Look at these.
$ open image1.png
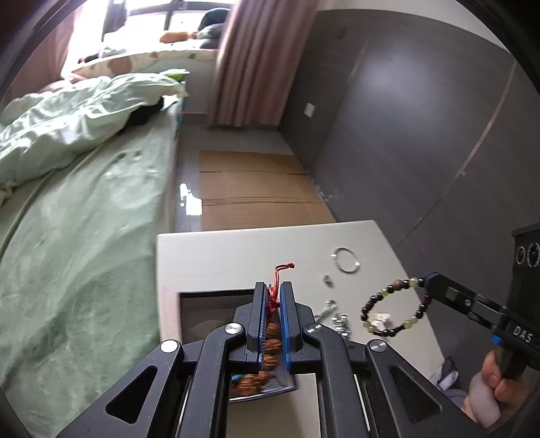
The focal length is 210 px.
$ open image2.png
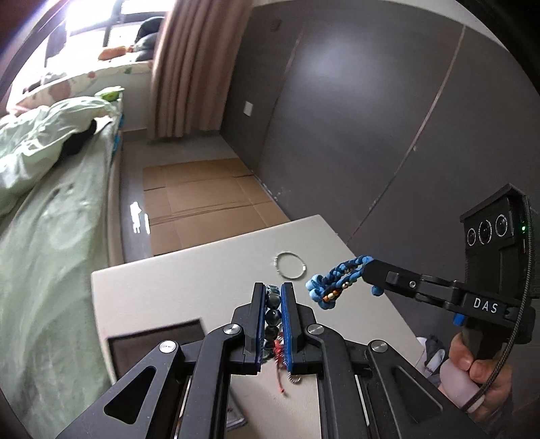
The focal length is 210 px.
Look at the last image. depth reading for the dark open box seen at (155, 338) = 16.5 centimeters.
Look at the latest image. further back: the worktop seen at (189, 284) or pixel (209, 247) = Pixel (209, 247).
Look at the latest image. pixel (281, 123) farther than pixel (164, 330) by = 80.7 centimeters.
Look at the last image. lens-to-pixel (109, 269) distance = 23.0 centimeters.
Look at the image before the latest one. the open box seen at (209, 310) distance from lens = 21.0 centimeters.
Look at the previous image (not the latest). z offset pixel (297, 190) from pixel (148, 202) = 86.6 centimeters.
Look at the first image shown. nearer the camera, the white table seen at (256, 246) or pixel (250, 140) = The white table seen at (256, 246).
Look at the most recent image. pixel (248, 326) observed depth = 8.3 centimeters.
